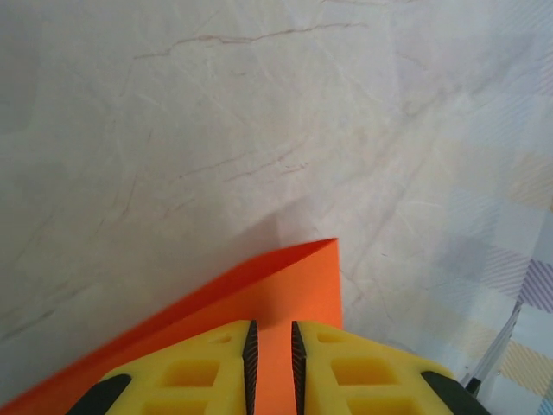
The orange sheet seen at column 289, row 280 — how far ahead of the fingertips along the approach axis in m?
0.009 metres
Find the left/right offset of the orange sheet seen at column 289, row 280 relative to the tips of the gripper. (Unit: m)
Right: 0.004 metres
